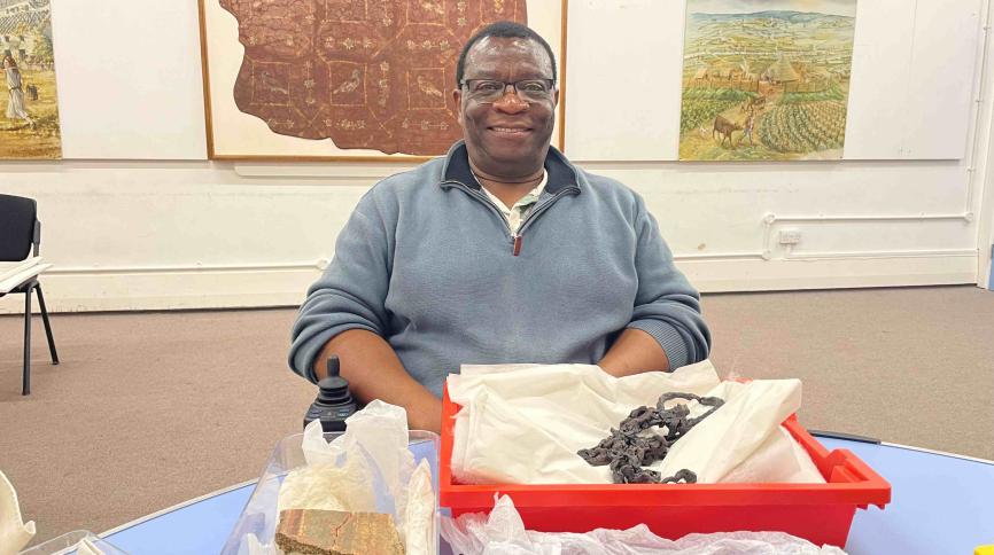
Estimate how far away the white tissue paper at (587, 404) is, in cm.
77.8
